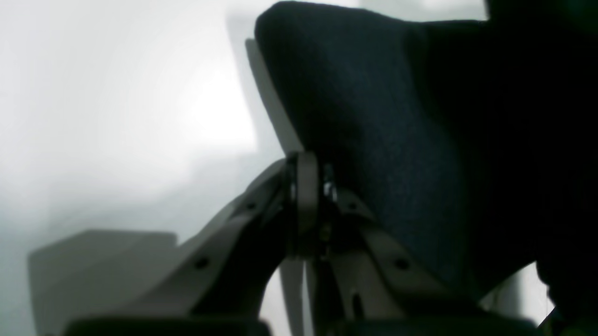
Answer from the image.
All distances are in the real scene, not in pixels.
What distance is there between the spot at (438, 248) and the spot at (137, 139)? about 15.3 centimeters
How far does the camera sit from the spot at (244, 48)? about 12.2 centimeters
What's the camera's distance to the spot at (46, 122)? about 9.4 centimeters
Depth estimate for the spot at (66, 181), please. about 9.7 centimeters
